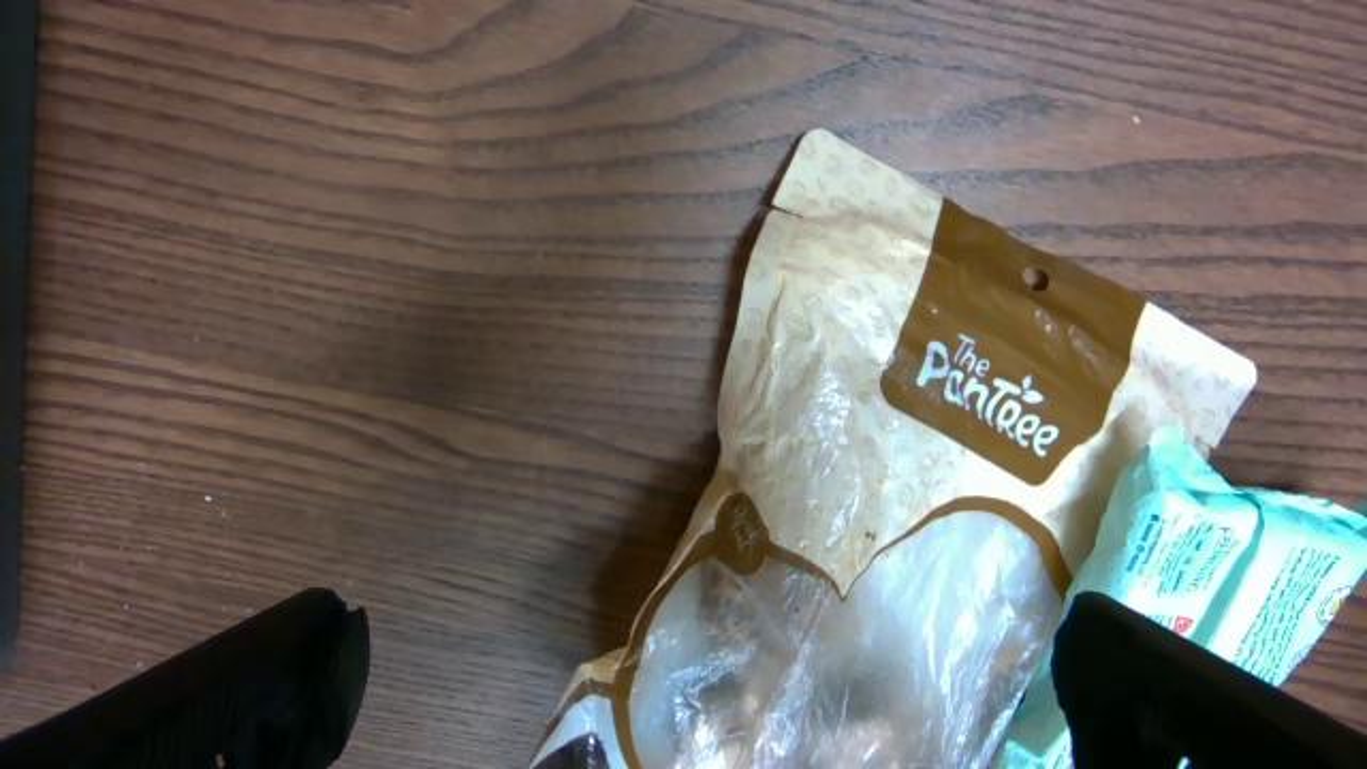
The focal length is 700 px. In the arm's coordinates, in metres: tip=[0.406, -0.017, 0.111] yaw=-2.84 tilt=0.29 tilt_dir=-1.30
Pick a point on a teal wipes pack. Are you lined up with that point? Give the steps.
Teal wipes pack: at (1231, 562)
Spot straight below the gripper: (679, 434)
Gap right in the picture ≈ 0.146 m
Gap up in the picture ≈ -0.026 m
Picture right, in the arm's axes = (cos(yaw), sin(yaw)) = (cos(-2.84), sin(-2.84)) = (-0.955, -0.297)
Picture up, in the arm's axes = (-sin(yaw), cos(yaw)) = (0.297, -0.955)
Move = gap right * picture right + gap up * picture up = 0.146 * (-0.955, -0.297) + (-0.026) * (0.297, -0.955) = (-0.147, -0.019) m
Goal = tip + move = (0.406, -0.017) + (-0.147, -0.019) = (0.259, -0.036) m
Distance to move = sqrt((-0.147)^2 + (-0.019)^2) = 0.148 m
Lined up (within 0.02 m)? 0.148 >= 0.02, so no
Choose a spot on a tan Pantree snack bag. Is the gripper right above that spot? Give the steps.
Tan Pantree snack bag: at (955, 377)
Spot straight below the gripper: (679, 434)
Gap right in the picture ≈ 0.073 m
Gap up in the picture ≈ 0.022 m
Picture right, in the arm's axes = (cos(yaw), sin(yaw)) = (cos(-2.84), sin(-2.84)) = (-0.955, -0.297)
Picture up, in the arm's axes = (-sin(yaw), cos(yaw)) = (0.297, -0.955)
Move = gap right * picture right + gap up * picture up = 0.073 * (-0.955, -0.297) + 0.022 * (0.297, -0.955) = (-0.063, -0.043) m
Goal = tip + move = (0.406, -0.017) + (-0.063, -0.043) = (0.343, -0.060) m
Distance to move = sqrt((-0.063)^2 + (-0.043)^2) = 0.076 m
Lined up (within 0.02 m)? 0.076 >= 0.02, so no
